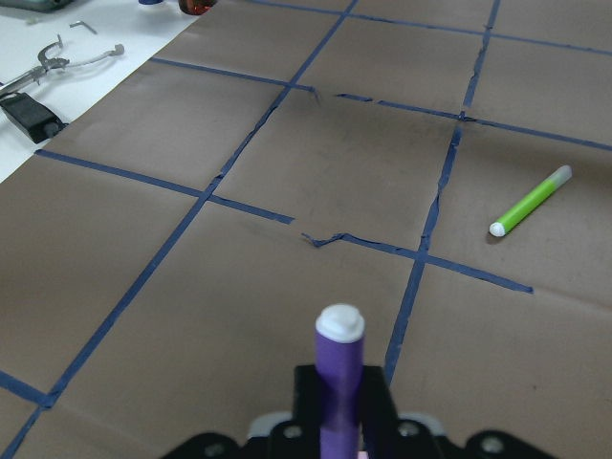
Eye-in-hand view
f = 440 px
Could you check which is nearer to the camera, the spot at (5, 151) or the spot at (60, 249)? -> Going with the spot at (60, 249).
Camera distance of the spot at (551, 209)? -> 459 mm from the camera.
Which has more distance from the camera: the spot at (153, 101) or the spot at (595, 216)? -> The spot at (153, 101) is the more distant one.
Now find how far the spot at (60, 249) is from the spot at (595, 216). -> Estimated: 544 mm.
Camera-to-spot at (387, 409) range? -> 127 mm, roughly.
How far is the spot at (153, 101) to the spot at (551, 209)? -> Around 513 mm.
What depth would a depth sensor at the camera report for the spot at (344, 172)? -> 505 mm or so.
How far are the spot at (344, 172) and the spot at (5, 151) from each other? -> About 516 mm, straight-line.
